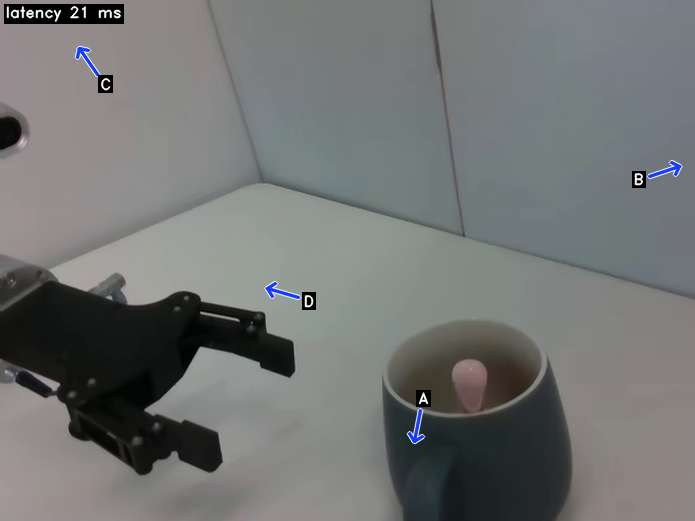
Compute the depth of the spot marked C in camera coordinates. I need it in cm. 76.8
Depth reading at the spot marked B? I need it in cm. 45.1
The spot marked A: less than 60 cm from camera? yes
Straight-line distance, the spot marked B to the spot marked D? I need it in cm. 36.8
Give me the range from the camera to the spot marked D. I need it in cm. 63.6
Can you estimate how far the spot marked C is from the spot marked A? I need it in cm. 65.9
